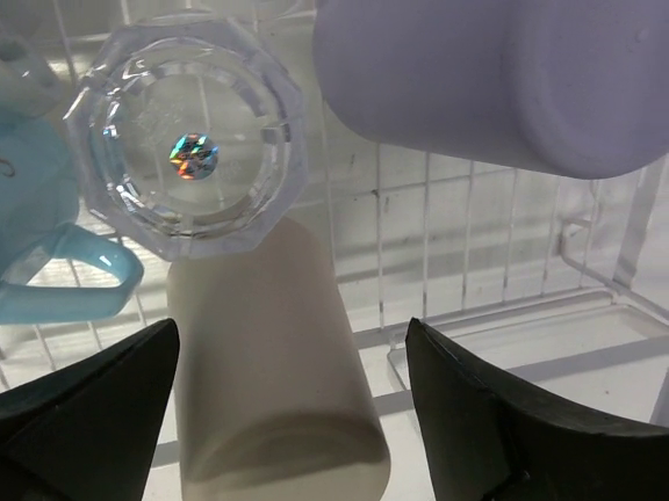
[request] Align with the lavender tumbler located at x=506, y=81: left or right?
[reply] right
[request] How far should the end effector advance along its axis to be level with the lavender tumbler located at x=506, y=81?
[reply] 7 millimetres
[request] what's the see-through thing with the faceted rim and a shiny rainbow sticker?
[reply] it looks like a clear glass or bowl with an angular rim.
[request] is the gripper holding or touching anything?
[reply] its dark fingers are on either side of a beige cup, but it's not clear if they're touching it.
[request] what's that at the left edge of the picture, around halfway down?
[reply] it's a light blue mug with a handle.
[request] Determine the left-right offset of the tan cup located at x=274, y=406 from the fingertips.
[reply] 3 millimetres left
